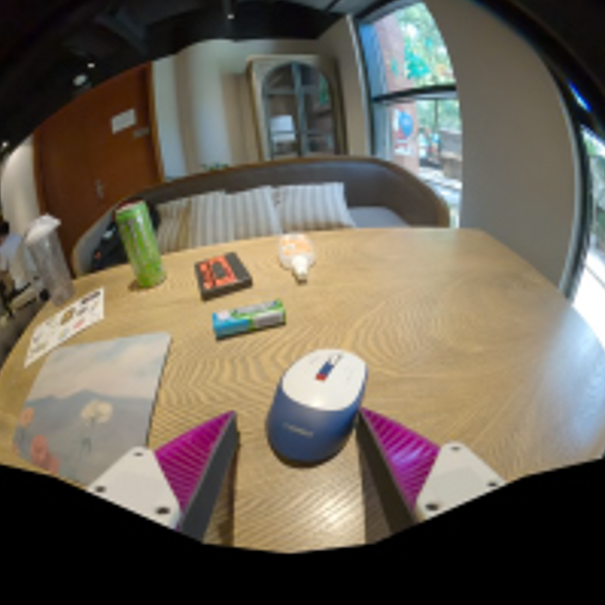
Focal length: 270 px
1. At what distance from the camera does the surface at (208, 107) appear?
2066 mm
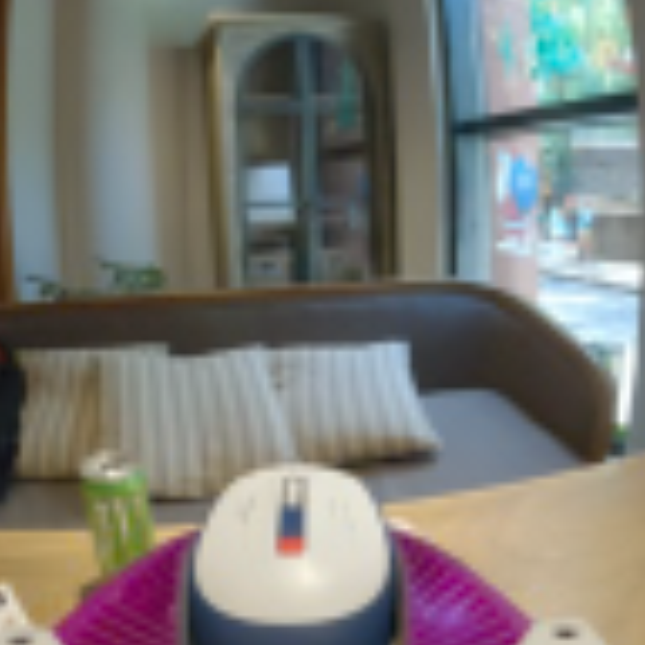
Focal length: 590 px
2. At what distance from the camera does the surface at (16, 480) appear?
1186 mm
